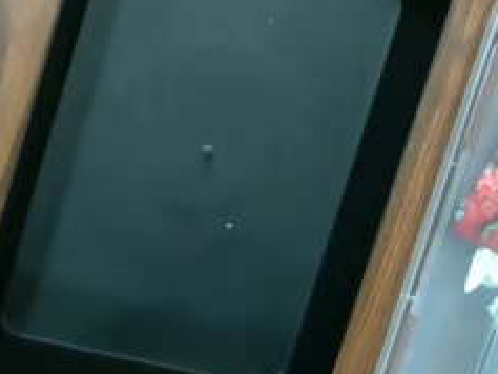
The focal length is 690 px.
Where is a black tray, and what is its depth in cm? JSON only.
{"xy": [251, 19], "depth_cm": 37.0}
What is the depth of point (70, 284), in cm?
36.7
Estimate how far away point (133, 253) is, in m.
0.37
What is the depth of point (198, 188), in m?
0.38
